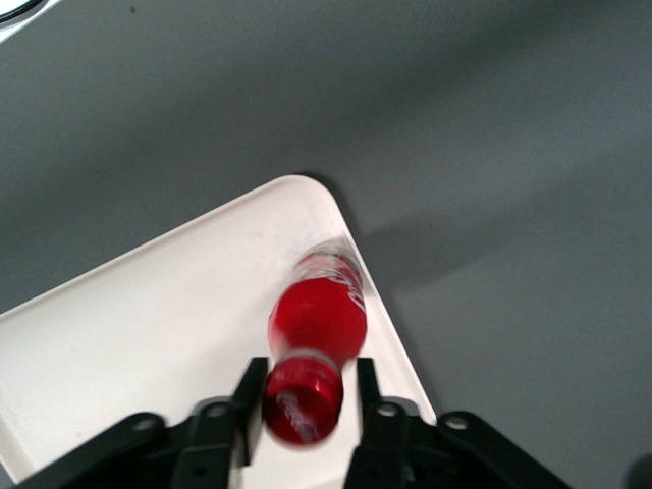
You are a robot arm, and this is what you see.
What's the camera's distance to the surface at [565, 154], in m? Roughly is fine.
0.29
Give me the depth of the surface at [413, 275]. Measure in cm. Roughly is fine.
31
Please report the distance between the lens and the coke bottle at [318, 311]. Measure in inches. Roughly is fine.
7
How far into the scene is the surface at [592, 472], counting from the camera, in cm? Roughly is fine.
34
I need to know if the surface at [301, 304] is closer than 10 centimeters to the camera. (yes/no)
no
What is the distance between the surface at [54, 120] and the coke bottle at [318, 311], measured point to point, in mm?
270
